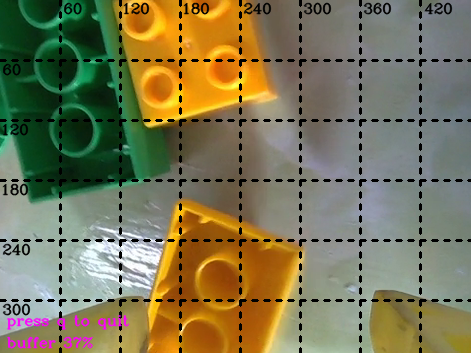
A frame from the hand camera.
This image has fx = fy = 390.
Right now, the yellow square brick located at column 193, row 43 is 66 mm from the gripper tips.
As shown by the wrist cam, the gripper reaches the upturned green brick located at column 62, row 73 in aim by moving up.
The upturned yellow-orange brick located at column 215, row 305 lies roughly 11 mm from the fingertips.
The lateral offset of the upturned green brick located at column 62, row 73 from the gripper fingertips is 50 mm left.
